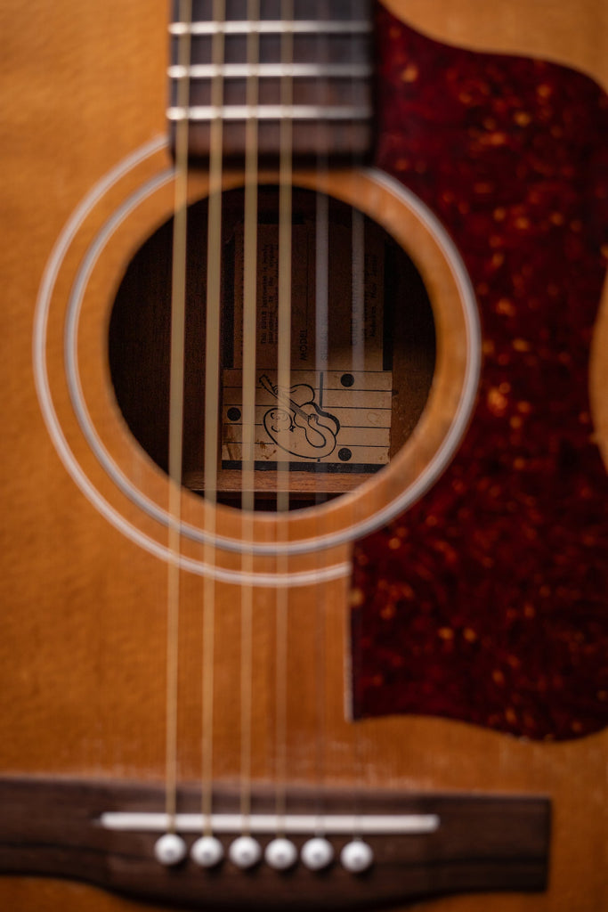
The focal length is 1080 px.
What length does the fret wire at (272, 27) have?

5.1 centimetres.

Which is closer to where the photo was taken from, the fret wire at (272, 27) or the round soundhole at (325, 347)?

The fret wire.

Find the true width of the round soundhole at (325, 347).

10.7 centimetres.

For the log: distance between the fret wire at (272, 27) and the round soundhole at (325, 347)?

11.4 centimetres.

